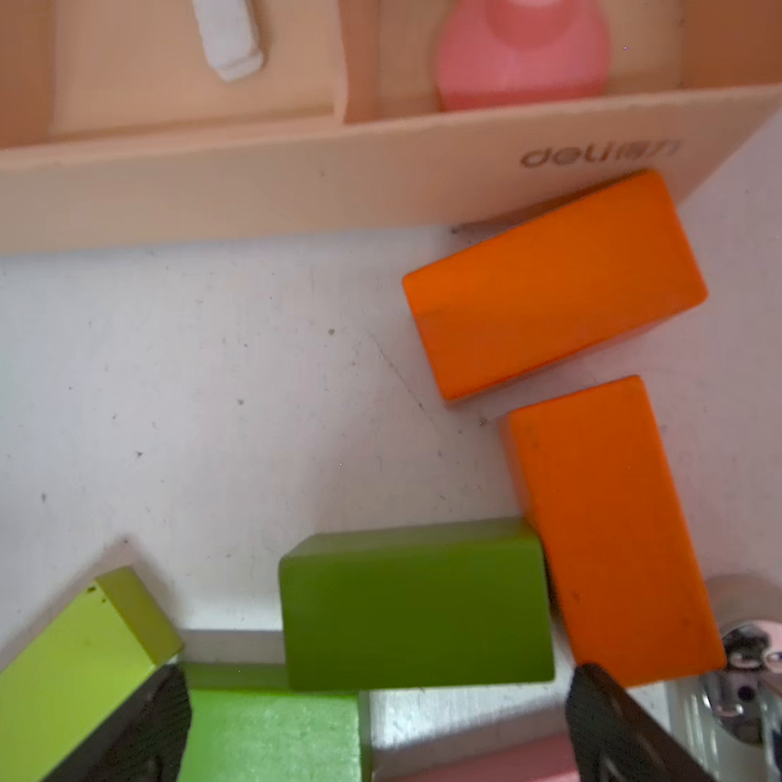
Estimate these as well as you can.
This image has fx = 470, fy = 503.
the upright orange block at pixel x=612, y=532 physical width:
30 millimetres.
lens-to-darker green block at pixel x=415, y=603 distance:
109 millimetres.
depth at the upright orange block at pixel x=612, y=532:
104 millimetres.
